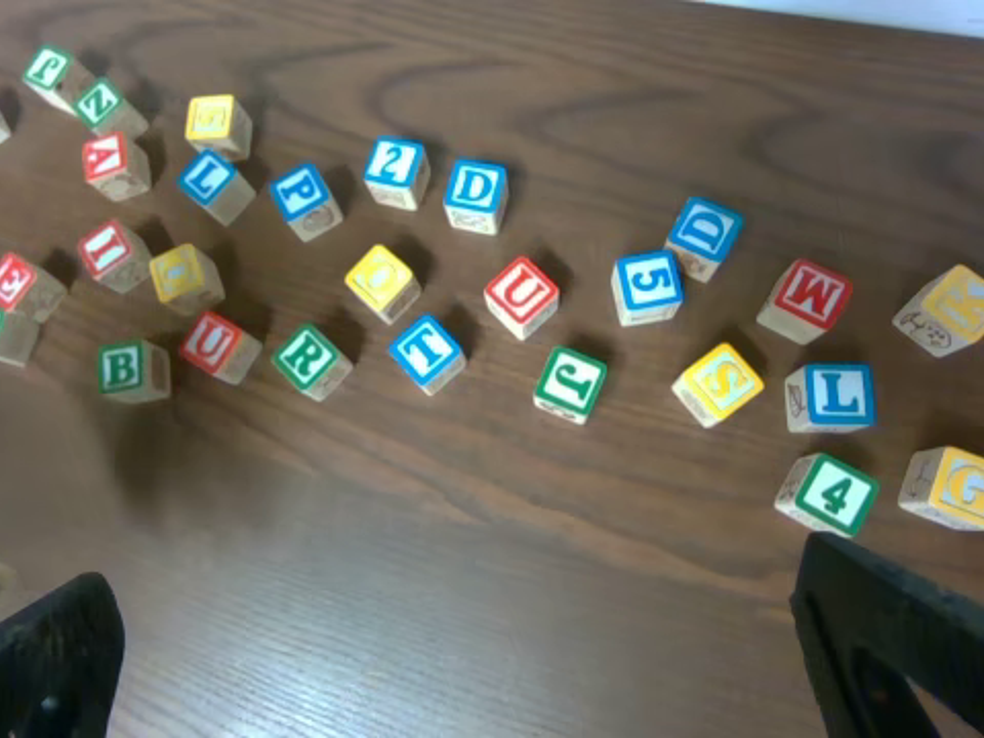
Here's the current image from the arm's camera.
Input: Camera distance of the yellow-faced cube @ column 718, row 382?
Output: approx. 0.333 m
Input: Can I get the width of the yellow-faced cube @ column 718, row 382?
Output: approx. 0.036 m
